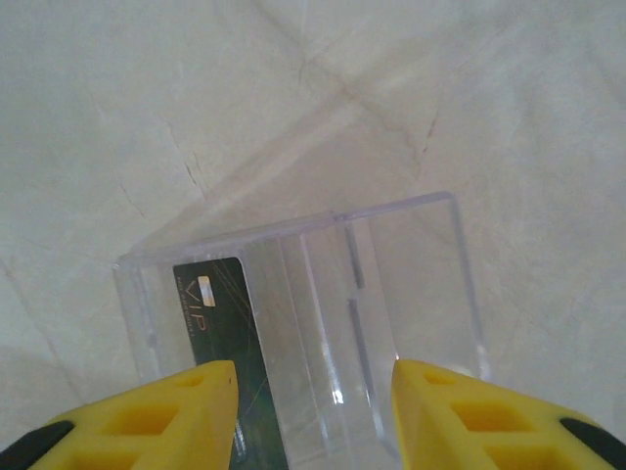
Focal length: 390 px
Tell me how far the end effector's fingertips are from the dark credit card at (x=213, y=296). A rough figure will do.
The dark credit card at (x=213, y=296) sits 0.05 meters from the gripper's fingertips.
